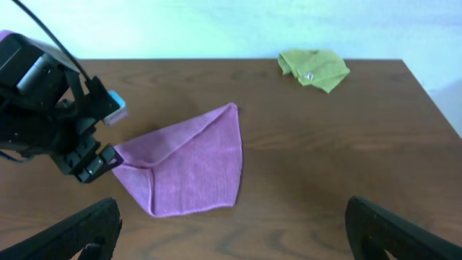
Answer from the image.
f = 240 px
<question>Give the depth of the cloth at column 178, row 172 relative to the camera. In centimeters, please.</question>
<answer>51 cm</answer>
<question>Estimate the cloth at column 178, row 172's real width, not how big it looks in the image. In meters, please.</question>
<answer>0.26 m</answer>
